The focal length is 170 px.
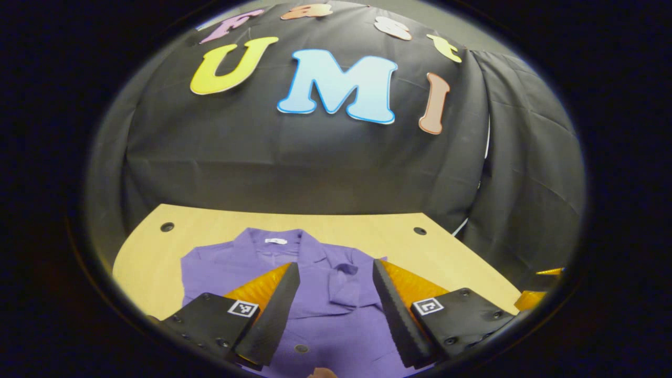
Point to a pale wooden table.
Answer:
[451,257]

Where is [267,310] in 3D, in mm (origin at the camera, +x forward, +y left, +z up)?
(65, 37, -73)

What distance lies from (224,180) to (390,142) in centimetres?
61.1

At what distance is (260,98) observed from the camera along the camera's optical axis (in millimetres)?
438

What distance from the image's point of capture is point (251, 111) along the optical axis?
447 mm

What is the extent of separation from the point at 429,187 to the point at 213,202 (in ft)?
2.91

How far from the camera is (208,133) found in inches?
17.12

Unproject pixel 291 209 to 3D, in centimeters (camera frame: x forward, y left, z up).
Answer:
(59.2, 15.8, -6.8)

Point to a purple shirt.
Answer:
(325,320)

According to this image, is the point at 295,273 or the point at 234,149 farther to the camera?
the point at 234,149

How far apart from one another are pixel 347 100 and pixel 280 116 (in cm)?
22.8

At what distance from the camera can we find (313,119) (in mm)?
490

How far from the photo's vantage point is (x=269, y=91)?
0.43m

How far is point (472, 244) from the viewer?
1.881 ft

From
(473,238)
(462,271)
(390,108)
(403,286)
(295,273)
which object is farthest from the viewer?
(473,238)

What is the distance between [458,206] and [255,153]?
93.7cm

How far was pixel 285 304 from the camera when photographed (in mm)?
89

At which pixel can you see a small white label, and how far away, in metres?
(276,241), 0.422 metres

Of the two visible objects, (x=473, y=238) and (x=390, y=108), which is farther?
(x=473, y=238)

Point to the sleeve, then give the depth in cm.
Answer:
[344, 281], 30.4 cm

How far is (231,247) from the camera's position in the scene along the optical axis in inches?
12.86
